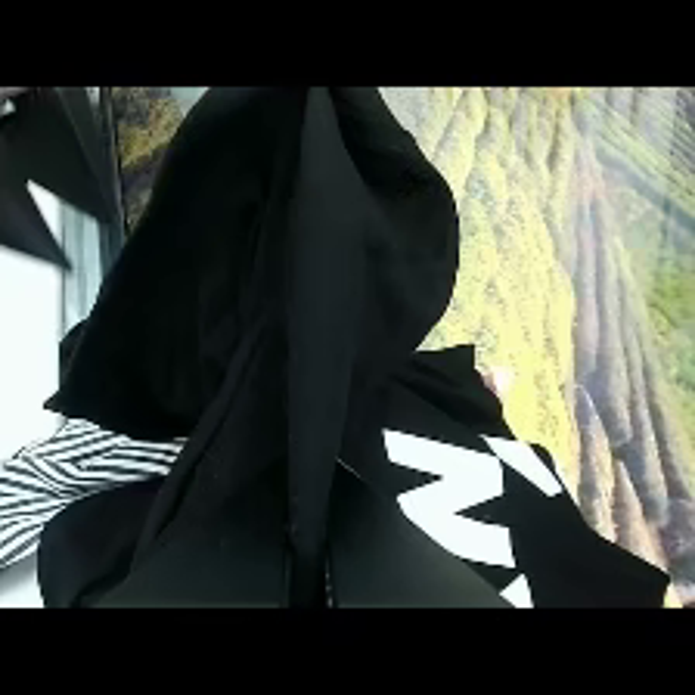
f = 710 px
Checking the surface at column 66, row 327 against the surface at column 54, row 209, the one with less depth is the surface at column 66, row 327.
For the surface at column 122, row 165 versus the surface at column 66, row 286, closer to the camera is the surface at column 66, row 286.
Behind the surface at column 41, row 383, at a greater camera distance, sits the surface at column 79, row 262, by 10.4 cm.
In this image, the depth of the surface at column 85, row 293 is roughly 67.1 cm.
